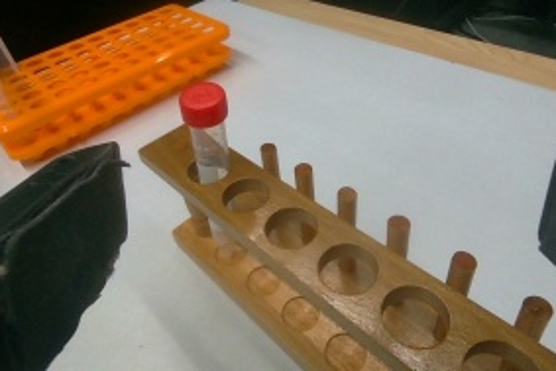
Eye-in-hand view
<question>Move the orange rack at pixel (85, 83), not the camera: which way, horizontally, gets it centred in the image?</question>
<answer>Right.</answer>
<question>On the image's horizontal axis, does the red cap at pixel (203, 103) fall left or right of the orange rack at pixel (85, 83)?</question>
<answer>Right.</answer>
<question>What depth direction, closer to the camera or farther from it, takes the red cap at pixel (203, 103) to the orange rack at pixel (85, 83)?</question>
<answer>Farther.</answer>
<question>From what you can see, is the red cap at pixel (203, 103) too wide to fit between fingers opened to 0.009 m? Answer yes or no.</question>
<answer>Yes.</answer>
